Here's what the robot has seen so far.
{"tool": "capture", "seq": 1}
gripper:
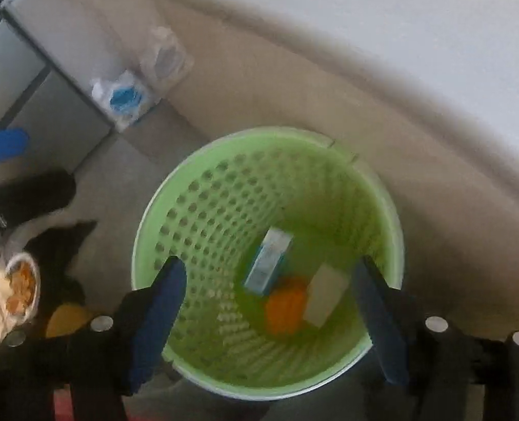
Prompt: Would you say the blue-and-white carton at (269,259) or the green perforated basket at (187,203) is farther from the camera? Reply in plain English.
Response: It's the blue-and-white carton.

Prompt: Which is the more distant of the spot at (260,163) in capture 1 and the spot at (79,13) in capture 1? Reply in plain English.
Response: Probably the spot at (79,13) in capture 1.

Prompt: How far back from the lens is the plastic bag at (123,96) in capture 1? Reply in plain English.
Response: The camera is 48.0 inches from the plastic bag at (123,96) in capture 1.

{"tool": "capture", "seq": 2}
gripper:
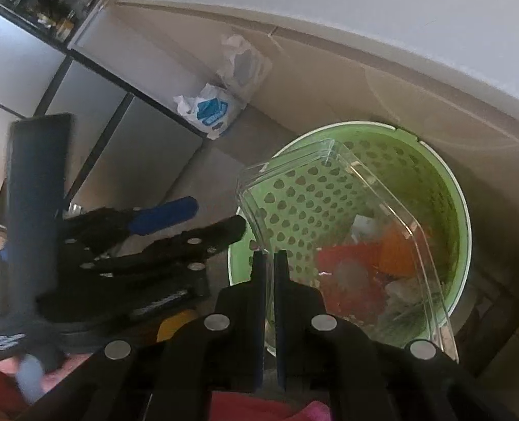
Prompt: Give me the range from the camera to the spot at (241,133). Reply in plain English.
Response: It's 57.5 inches away.

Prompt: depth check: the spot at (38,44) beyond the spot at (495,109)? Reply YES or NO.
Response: YES

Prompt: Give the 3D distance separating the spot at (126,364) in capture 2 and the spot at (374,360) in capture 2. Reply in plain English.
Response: About 2.3 inches apart.

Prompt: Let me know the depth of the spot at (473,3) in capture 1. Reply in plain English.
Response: About 5.6 inches.

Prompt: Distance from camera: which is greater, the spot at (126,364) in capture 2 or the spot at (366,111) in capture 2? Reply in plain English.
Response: I think the spot at (366,111) in capture 2.

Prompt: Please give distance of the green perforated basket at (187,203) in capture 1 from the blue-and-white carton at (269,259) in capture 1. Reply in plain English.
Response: It's about 6.9 inches.

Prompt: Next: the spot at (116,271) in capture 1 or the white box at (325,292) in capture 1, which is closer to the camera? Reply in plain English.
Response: Looks like the white box at (325,292) in capture 1.

